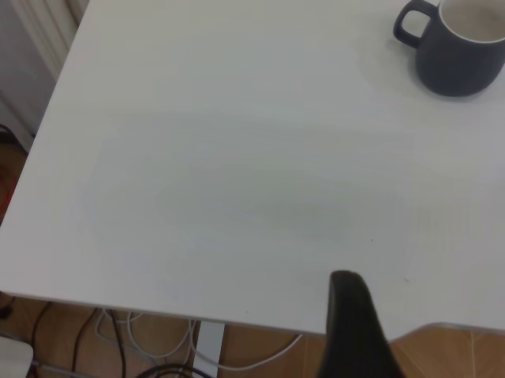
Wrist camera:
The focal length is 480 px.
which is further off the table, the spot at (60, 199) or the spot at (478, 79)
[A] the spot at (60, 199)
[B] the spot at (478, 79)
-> [B] the spot at (478, 79)
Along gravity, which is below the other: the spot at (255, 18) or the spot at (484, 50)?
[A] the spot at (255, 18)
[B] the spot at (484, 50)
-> [A] the spot at (255, 18)
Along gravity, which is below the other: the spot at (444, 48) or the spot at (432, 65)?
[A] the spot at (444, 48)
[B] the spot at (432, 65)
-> [B] the spot at (432, 65)
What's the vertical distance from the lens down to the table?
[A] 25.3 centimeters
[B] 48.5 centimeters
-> [B] 48.5 centimeters
